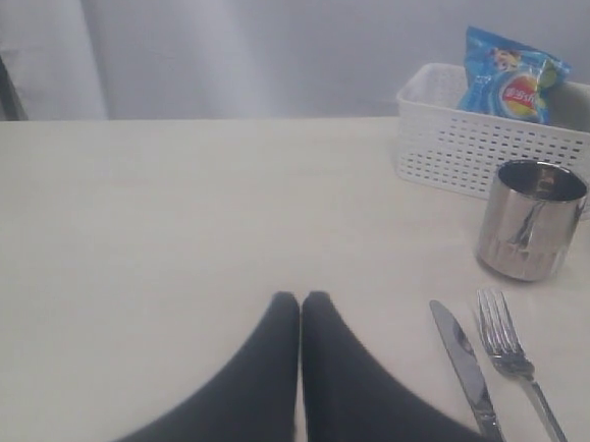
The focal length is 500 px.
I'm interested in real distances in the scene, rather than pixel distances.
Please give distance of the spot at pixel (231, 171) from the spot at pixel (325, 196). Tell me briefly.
~0.113 m
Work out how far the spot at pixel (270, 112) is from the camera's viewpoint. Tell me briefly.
The spot at pixel (270, 112) sits about 0.902 m away.
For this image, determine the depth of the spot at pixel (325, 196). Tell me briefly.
About 0.518 m from the camera.
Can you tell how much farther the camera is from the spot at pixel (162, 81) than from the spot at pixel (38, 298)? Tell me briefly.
Looks like 0.451 m.
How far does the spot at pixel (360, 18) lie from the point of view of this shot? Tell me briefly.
The camera is 0.815 m from the spot at pixel (360, 18).
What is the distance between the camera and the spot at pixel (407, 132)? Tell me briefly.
Roughly 0.519 m from the viewpoint.
